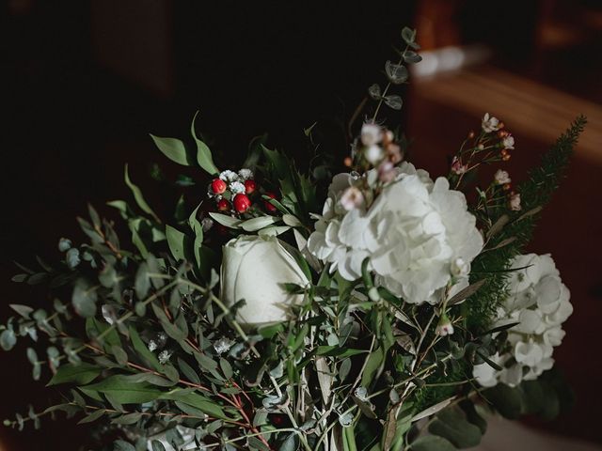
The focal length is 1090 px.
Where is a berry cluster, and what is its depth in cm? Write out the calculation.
Pixel: (236, 192)
Opposite edges: (209, 186), (275, 197)
Size in pixels = √((275 - 209)² + (197 - 186)²) = 67 px
Real size ≈ 5.8 cm
Distance = focal length × real size / size in pixels = 1090 × 5.8 / 67 = 94.4 cm
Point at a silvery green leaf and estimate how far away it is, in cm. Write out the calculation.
Pixel: (432, 410)
Opposite edges: (412, 420), (454, 396)
Size in pixels = √((454 - 412)² + (420 - 396)²) = 48 px
Real size ≈ 4.4 cm
Distance = focal length × real size / size in pixels = 1090 × 4.4 / 48 = 99.9 cm
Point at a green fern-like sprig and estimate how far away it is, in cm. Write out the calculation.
Pixel: (518, 226)
Opposite edges: (467, 324), (578, 116)
Size in pixels = √((578 - 467)² + (324 - 116)²) = 236 px
Real size ≈ 20.9 cm
Distance = focal length × real size / size in pixels = 1090 × 20.9 / 236 = 96.5 cm
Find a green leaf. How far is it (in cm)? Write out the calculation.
Pixel: (124, 390)
Opposite edges: (79, 387), (162, 394)
Size in pixels = √((162 - 79)² + (394 - 387)²) = 83 px
Real size ≈ 7.0 cm
Distance = focal length × real size / size in pixels = 1090 × 7.0 / 83 = 91.9 cm
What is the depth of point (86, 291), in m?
0.831
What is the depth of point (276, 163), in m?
0.958
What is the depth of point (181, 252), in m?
0.926
